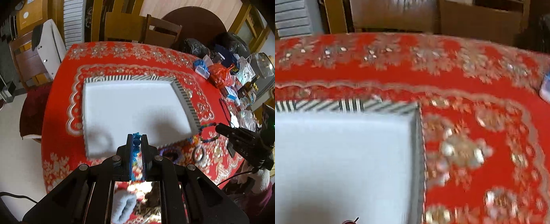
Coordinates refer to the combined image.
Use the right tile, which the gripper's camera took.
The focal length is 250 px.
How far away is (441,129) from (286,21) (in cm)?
103.7

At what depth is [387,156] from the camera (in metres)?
0.30

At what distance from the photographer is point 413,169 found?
28.9 centimetres

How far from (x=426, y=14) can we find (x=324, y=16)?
1.863 feet

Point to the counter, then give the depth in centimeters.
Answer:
[502,172], 30.5 centimeters

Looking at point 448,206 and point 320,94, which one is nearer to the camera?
point 448,206

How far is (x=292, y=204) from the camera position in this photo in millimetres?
239

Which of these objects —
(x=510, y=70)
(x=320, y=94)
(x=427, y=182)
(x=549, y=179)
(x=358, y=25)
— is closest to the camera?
(x=427, y=182)

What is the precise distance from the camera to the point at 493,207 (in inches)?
10.44

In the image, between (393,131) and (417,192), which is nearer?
(417,192)

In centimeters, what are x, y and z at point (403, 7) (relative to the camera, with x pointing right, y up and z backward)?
(-1.2, 43.0, -94.8)

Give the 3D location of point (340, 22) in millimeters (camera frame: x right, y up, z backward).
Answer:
(-301, 428, -1066)

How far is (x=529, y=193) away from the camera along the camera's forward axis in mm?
284

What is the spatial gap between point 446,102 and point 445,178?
0.492 feet

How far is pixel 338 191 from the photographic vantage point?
0.26 meters

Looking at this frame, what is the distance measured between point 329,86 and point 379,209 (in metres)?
0.26

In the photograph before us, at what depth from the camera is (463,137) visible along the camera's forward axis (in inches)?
13.59

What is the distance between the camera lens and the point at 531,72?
1.758ft
